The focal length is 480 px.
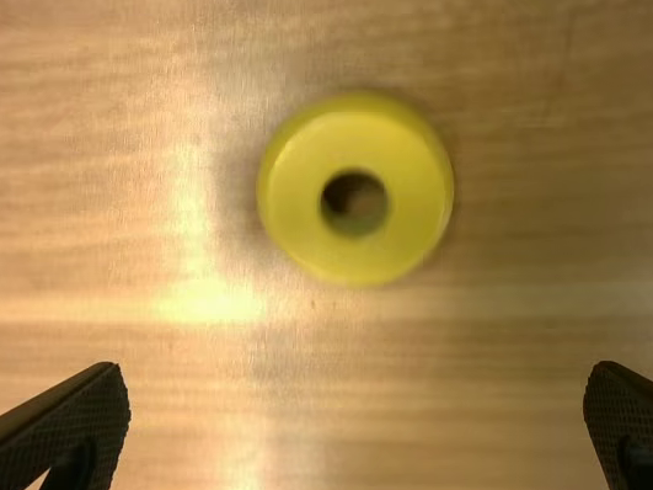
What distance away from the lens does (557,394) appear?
152 millimetres

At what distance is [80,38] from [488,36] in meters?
0.103

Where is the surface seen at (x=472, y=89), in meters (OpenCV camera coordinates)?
(0.038, -0.040, 0.120)

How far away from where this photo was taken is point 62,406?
71mm

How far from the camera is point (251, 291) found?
5.72 inches

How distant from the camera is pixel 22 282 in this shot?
0.489ft

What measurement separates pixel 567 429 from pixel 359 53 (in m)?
0.136

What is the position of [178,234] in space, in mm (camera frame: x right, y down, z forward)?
(-42, -3, 140)

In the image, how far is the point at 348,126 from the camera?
0.349 ft

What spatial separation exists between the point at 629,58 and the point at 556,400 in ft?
0.343

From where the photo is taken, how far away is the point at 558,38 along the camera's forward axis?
115 millimetres

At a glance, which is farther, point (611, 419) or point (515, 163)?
point (515, 163)

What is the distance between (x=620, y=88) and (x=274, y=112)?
0.089 meters

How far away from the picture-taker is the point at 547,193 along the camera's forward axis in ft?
0.423

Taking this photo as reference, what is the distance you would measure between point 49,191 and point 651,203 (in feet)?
0.552

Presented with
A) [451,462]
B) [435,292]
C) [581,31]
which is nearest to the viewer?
[581,31]

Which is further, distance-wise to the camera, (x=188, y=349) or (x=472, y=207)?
(x=188, y=349)

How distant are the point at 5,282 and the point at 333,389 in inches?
4.16

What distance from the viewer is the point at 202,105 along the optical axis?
12.6cm

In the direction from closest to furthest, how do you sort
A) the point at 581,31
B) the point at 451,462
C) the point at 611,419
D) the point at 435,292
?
the point at 611,419 → the point at 581,31 → the point at 435,292 → the point at 451,462

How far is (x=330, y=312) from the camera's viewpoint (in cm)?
14.6

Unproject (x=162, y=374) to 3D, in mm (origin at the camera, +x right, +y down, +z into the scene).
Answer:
(-52, 42, 158)

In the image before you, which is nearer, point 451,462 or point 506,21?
point 506,21
